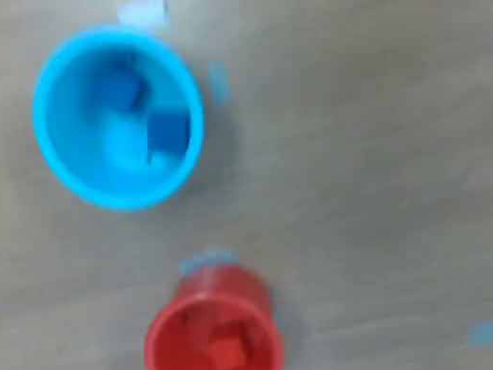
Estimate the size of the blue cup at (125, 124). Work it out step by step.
True size ≈ 10.1 cm
Opposite edges: (54, 53), (183, 182)
Apparent size = sqrt((183 - 54)^2 + (182 - 53)^2) = 182 px
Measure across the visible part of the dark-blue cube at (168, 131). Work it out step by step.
True size ≈ 2.9 cm
Opposite edges: (168, 109), (168, 151)
Apparent size = 151 - 109 = 42 px
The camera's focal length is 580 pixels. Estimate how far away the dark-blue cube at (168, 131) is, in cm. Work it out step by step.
Depth = focal length * true size / apparent size = 580 * 2.9 / 42 = 40.0 cm
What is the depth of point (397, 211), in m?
0.422
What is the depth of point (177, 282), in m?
0.455
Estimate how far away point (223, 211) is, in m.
0.431
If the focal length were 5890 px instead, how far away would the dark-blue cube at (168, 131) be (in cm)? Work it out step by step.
Depth = focal length * true size / apparent size = 5890 * 2.9 / 42 = 406.7 cm
